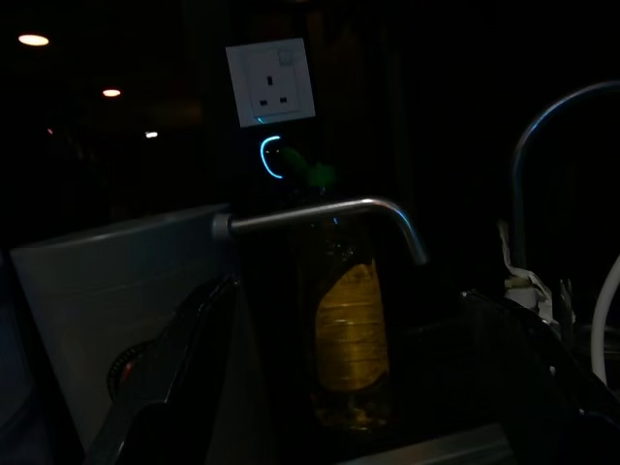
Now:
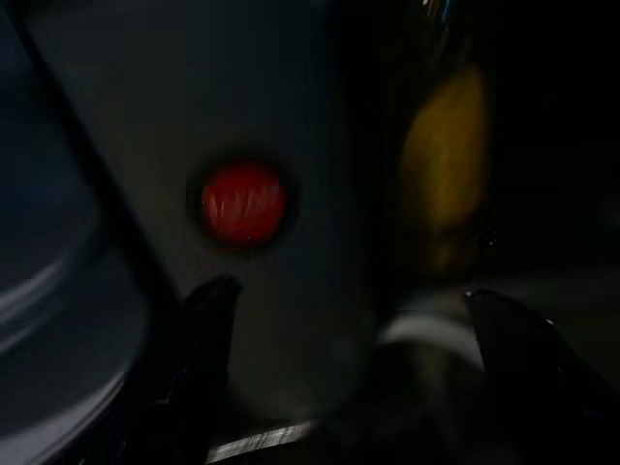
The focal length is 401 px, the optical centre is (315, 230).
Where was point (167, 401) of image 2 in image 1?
on the gripper
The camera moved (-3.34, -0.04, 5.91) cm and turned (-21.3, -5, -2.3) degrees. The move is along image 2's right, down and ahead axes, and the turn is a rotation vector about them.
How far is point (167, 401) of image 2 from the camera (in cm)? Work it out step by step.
In image 1: it moves with the camera, so can't triangulate
Depth by eye ~ 6.4 cm
